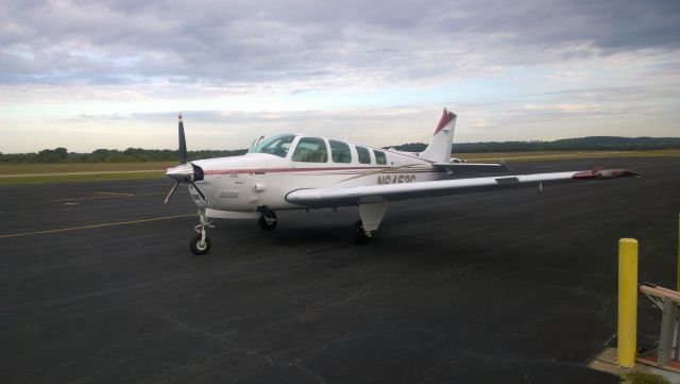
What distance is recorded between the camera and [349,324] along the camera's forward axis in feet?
18.5

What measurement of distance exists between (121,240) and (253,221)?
361 centimetres

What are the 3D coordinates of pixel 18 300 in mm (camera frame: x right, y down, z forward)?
(-4250, 1433, 6750)

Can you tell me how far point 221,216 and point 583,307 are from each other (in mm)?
6873

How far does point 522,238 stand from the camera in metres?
11.0

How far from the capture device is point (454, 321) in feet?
18.7

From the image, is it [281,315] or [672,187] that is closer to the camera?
[281,315]

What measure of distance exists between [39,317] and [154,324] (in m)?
1.52

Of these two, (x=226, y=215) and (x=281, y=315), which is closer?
(x=281, y=315)

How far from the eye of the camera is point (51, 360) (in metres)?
4.76

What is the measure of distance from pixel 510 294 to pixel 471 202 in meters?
12.2

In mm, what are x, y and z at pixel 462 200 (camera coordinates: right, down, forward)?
(4702, 326, 19562)

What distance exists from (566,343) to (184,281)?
17.2ft

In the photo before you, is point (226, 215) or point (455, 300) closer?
point (455, 300)

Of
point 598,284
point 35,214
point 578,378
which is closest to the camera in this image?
point 578,378

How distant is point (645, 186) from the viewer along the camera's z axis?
931 inches

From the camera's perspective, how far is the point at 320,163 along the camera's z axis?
11289 millimetres

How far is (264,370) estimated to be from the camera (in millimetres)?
4488

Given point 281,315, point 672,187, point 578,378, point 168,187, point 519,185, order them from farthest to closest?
1. point 168,187
2. point 672,187
3. point 519,185
4. point 281,315
5. point 578,378

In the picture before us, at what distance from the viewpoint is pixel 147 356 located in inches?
189

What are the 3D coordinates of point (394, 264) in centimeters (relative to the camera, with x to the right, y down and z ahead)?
(93, 123, 866)

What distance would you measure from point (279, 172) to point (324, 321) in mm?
5316

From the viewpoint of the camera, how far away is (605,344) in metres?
5.00
